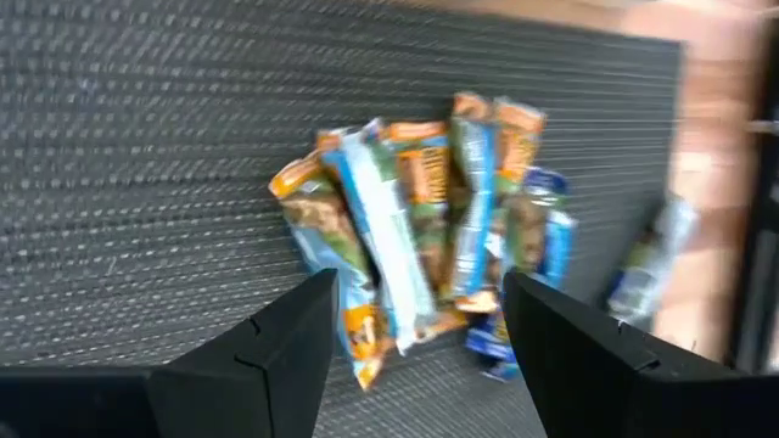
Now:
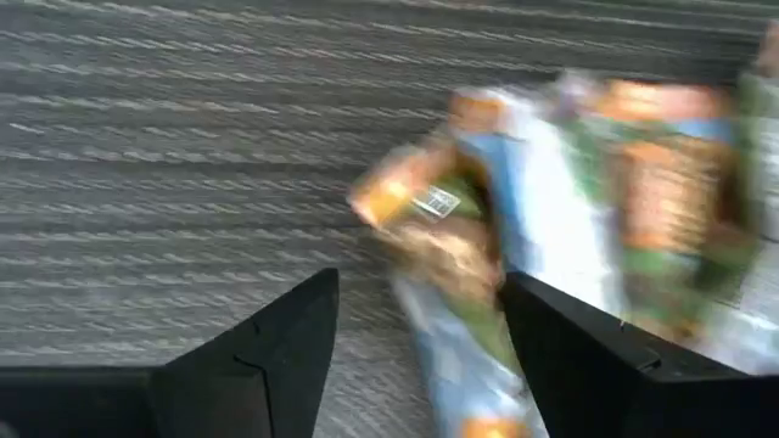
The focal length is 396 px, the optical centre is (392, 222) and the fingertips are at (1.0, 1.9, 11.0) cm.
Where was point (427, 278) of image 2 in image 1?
[309, 225]
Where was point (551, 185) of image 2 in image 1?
[370, 176]
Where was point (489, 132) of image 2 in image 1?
[335, 151]
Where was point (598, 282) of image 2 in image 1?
[402, 225]
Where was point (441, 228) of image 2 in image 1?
[315, 198]
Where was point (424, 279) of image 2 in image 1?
[307, 225]
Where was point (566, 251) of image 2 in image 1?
[383, 208]
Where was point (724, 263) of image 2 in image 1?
[459, 206]
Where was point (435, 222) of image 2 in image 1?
[311, 195]
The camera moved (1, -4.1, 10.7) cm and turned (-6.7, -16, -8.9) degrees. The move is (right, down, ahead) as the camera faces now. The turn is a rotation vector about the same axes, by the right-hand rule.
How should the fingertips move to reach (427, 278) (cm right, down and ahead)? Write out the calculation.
Match in image 1: (309, 225)
Lens distortion: small
Corrected for the turn = (309, 225) rotated by (6.7, 16, 8.9) degrees = (424, 175)
Disparity in y = 175 − 278 = -103 px
Pixels from centre = 175 − 222 = -47 px
Depth = (focal length × move down − pixels from centre × move ahead) / disparity = (396 × (-4.1) − (-47) × 10.7) / (-103) = (-1623.6 − (-502.9)) / (-103) = -1120.7 / (-103) = 10.9 cm
Right of the camera = (x − centre x) × depth / focal length = (427 − 392) × 10.9 / 396 = 1.0 cm
Down from the camera = (y − centre y) × depth / focal length = (278 − 222) × 10.9 / 396 = 1.5 cm
From the fingertips = (right, down, depth) − fingertips = (1.0, 1.5, 10.9) − (1.0, 1.9, 11.0) = (0.0, -0.4, -0.1) cm
Is that point where the fingertips would close? yes
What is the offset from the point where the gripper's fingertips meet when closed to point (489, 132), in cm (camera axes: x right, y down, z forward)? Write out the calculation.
Match in image 1: (335, 151)
Lens distortion: small
Corrected for the turn = (335, 151) rotated by (6.7, 16, 8.9) degrees = (462, 102)
Disparity in y = 102 − 132 = -30 px
Pixels from centre = 102 − 222 = -120 px
Depth = (focal length × move down − pixels from centre × move ahead) / disparity = (396 × (-4.1) − (-120) × 10.7) / (-30) = (-1623.6 − (-1284)) / (-30) = -339.6 / (-30) = 11.3 cm
Right of the camera = (x − centre x) × depth / focal length = (489 − 392) × 11.3 / 396 = 2.8 cm
Down from the camera = (y − centre y) × depth / focal length = (132 − 222) × 11.3 / 396 = -2.6 cm
From the fingertips = (right, down, depth) − fingertips = (2.8, -2.6, 11.3) − (1.0, 1.9, 11.0) = (1.8, -4.5, 0.3) cm
Is that point where the fingertips would close? no
